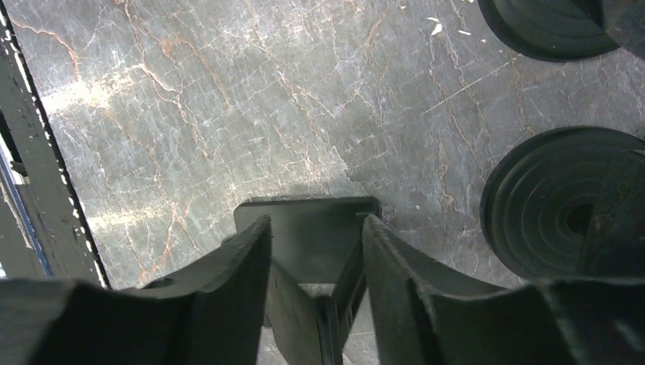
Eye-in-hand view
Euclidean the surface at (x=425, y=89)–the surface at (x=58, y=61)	12 inches
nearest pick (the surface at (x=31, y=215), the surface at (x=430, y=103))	the surface at (x=430, y=103)
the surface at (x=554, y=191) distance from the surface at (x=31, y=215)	18 inches
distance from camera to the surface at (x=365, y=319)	11 inches
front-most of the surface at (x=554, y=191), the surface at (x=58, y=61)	the surface at (x=554, y=191)
